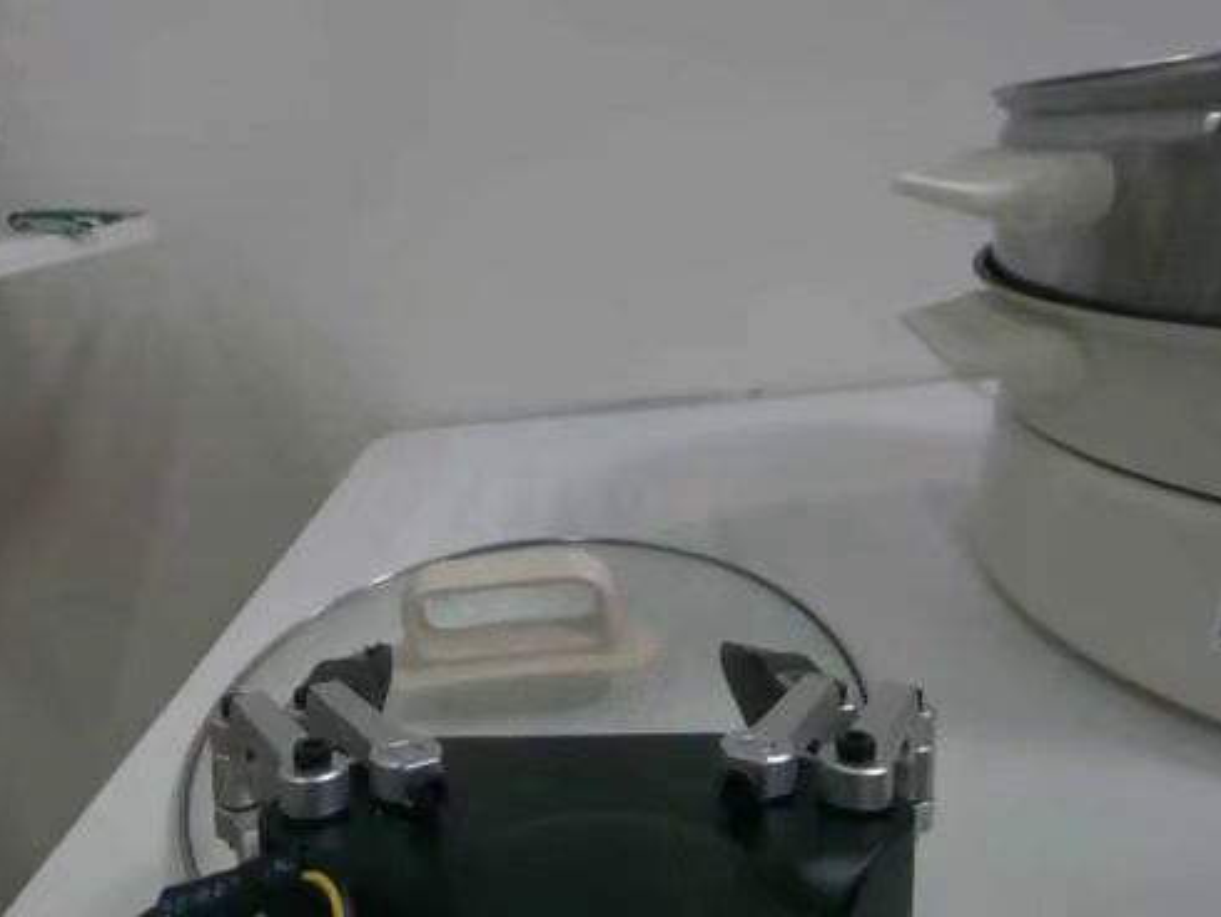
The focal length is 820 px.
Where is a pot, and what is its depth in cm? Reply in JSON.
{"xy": [1137, 190], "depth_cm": 25.5}
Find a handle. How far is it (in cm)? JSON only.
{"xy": [1032, 193], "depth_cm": 27.0}
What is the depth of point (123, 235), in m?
0.542
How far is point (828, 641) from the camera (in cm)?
36.1
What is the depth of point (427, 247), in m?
0.671
